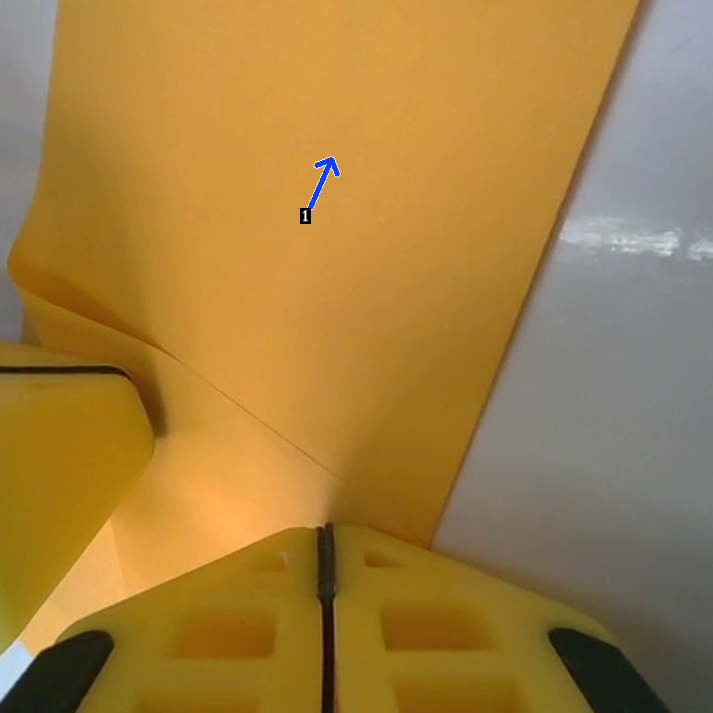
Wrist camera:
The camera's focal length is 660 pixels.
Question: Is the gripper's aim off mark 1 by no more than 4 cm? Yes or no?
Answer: no

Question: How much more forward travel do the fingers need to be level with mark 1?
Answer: 1.8 cm

